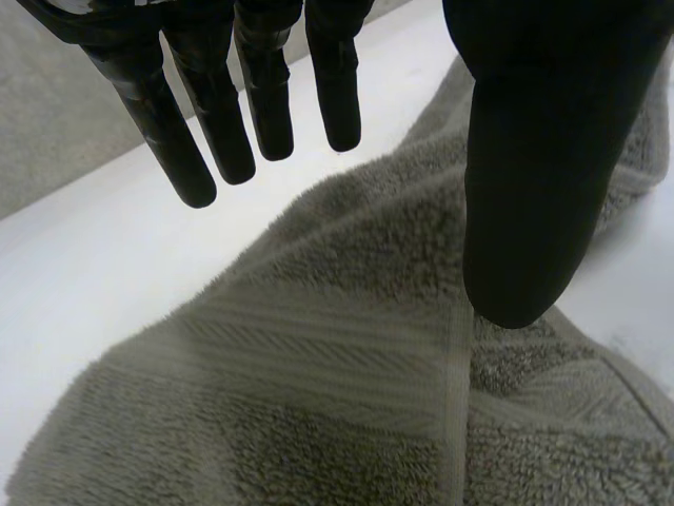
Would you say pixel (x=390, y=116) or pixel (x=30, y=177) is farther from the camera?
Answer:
Pixel (x=30, y=177) is the farther one.
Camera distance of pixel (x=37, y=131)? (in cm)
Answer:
Its depth is about 55.6 centimeters.
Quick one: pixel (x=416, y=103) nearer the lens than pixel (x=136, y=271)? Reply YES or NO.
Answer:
NO
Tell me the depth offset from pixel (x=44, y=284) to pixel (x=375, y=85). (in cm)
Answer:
Looks like 10.8 centimeters.
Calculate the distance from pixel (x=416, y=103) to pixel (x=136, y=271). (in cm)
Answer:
Best guess: 28.5 centimeters.
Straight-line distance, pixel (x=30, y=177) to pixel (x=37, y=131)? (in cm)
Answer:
About 6.5 centimeters, straight-line.
